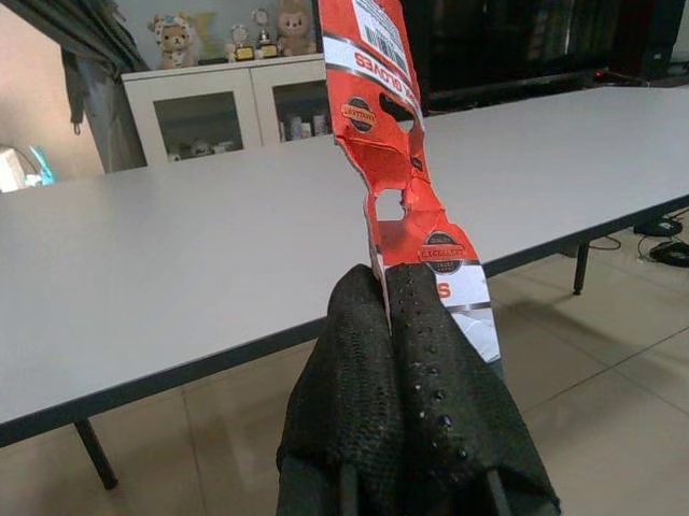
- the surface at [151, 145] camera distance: 119 centimeters
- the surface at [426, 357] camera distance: 7 centimeters
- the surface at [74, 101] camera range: 128 centimeters
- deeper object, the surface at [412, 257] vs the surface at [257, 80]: the surface at [257, 80]
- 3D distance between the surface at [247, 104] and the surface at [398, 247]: 130 centimeters
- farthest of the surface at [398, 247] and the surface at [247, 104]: the surface at [247, 104]
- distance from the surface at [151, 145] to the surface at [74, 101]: 32 centimeters
